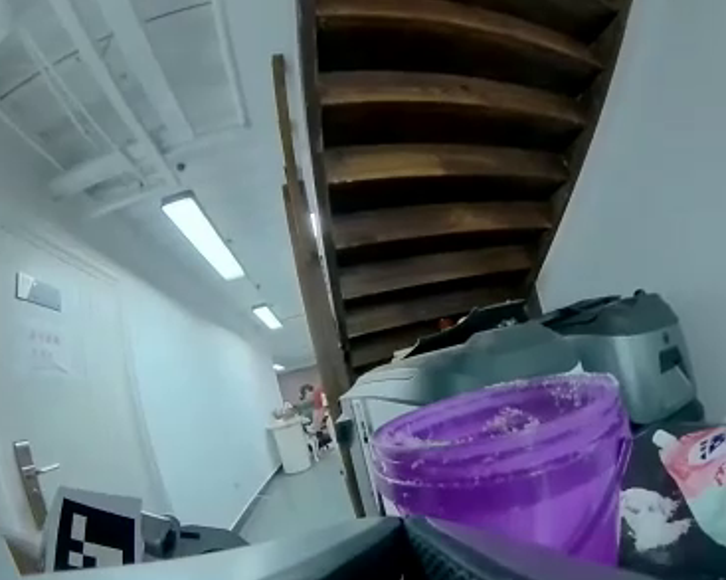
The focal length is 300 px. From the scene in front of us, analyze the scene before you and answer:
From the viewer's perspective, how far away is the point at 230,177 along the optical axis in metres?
2.069

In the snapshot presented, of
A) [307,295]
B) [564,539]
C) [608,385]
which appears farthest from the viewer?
[307,295]

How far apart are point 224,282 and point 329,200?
2.740 meters

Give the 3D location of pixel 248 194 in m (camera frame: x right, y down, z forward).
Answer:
(-0.867, -0.737, 2.301)

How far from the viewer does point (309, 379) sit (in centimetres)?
442.0

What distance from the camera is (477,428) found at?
0.781 feet

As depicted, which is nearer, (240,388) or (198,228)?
(198,228)

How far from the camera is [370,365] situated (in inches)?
70.08

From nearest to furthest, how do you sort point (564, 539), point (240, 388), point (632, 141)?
point (564, 539), point (632, 141), point (240, 388)

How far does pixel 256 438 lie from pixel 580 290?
12.643 feet

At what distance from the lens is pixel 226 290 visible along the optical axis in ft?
12.221

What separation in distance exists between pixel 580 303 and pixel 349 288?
3.360 feet

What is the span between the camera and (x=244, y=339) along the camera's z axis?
4.296 metres

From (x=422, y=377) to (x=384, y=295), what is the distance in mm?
1126

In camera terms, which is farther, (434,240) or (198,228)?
(198,228)

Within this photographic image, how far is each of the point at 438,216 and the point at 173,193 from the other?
65.98 inches

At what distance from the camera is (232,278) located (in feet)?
9.079

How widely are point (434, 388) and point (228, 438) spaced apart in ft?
10.085

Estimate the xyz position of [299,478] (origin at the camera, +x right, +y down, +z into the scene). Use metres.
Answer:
(-0.927, 2.423, 3.433)

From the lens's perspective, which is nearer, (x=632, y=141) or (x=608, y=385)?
(x=608, y=385)

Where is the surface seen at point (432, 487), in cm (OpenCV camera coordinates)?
(3.1, 9.1, 11.5)

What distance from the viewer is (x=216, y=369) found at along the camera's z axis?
309.3 cm

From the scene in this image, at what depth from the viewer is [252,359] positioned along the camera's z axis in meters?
4.337
